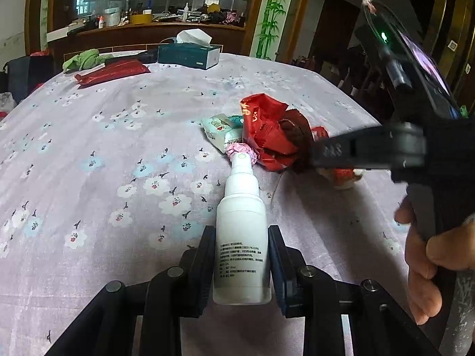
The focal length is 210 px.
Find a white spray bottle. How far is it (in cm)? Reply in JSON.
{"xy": [241, 203], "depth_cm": 11.5}
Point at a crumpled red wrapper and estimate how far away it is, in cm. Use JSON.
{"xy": [263, 124], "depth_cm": 20.8}
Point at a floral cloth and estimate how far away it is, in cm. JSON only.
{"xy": [73, 155], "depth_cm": 18.1}
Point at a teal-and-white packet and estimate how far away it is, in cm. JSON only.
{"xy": [223, 128], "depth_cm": 22.8}
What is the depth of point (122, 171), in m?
0.183
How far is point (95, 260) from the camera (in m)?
0.116
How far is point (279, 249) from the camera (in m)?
0.096
